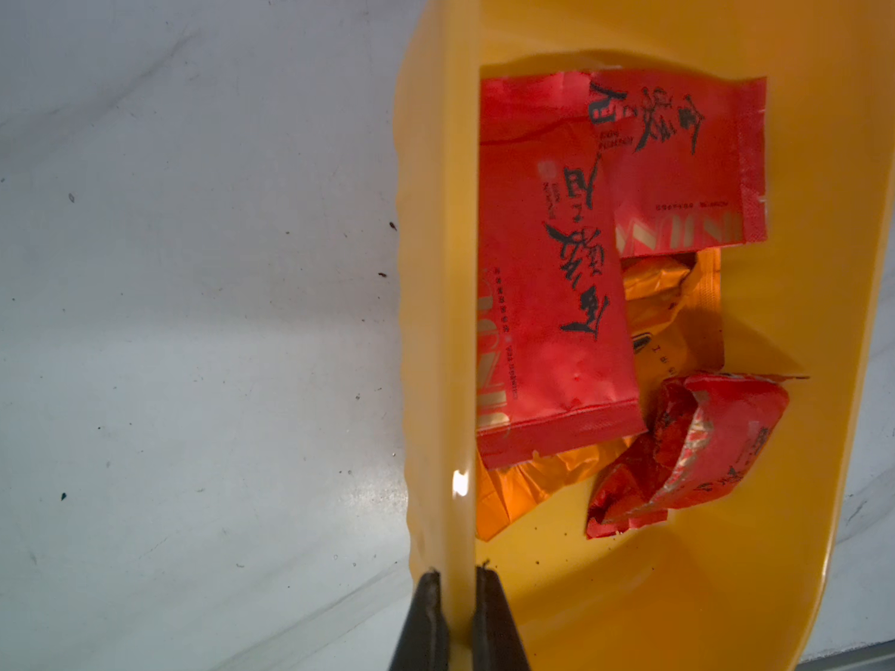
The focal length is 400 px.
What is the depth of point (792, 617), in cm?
17.9
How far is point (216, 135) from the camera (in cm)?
16.6
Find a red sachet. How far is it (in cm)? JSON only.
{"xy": [683, 464], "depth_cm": 17.7}
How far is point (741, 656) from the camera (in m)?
0.18
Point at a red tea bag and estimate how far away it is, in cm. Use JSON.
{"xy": [556, 399], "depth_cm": 14.7}
